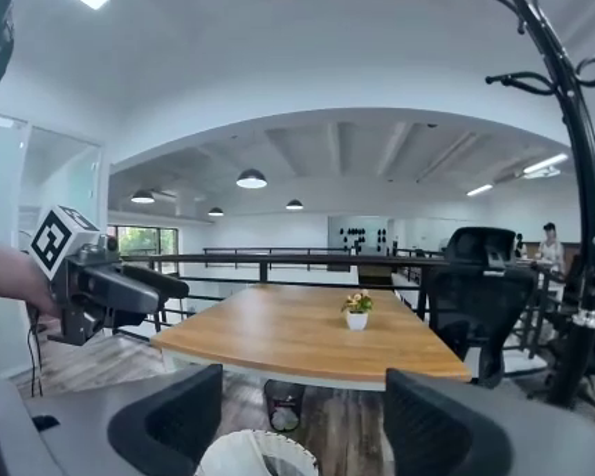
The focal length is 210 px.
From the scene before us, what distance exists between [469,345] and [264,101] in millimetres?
2168

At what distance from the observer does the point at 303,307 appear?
0.971 meters

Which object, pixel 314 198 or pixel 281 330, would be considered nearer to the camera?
pixel 281 330

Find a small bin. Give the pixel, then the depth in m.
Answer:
(284, 404), 0.925 m

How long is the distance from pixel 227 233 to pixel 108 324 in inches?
283.72

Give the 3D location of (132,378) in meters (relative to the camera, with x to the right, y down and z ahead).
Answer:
(-1.381, 1.103, 1.205)

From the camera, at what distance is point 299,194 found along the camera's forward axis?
6537 mm

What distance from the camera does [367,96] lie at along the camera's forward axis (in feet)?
4.864

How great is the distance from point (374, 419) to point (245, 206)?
6503mm

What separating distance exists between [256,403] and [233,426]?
0.245m

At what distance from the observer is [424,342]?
58.5 cm

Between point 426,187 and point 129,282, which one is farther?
point 426,187

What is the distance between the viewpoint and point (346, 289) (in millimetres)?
1376

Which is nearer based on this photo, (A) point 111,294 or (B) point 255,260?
(A) point 111,294

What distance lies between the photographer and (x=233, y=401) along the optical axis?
110.2 cm

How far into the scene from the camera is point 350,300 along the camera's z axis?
0.729m

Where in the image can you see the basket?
[310,468]

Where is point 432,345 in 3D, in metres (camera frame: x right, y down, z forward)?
(0.452, 0.342, 0.562)

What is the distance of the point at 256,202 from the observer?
261.54 inches
